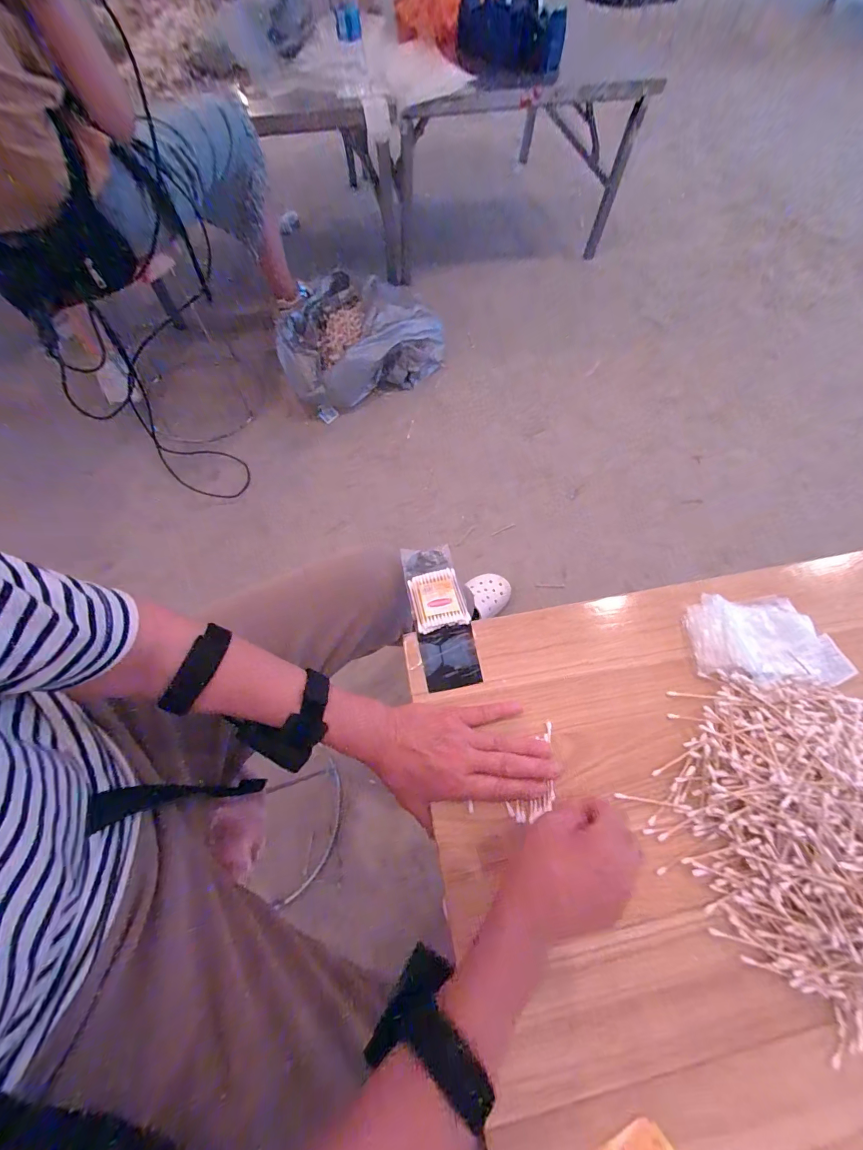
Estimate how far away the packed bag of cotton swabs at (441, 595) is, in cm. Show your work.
Edges: (404, 549), (426, 635)
True span ≈ 10.7 cm
Span in the image = √((426 − 404)² + (635 − 549)²) = 89 px
Focal length ≈ 390 px
Depth = focal length × true span / span in the image = 390 × 10.7 / 89 = 46.9 cm
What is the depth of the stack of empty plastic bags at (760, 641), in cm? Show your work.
Edges: (693, 656), (854, 666)
True span ≈ 18.3 cm
Span in the image = √((854 − 693)² + (666 − 656)²) = 161 px
Depth = focal length × true span / span in the image = 390 × 18.3 / 161 = 44.3 cm
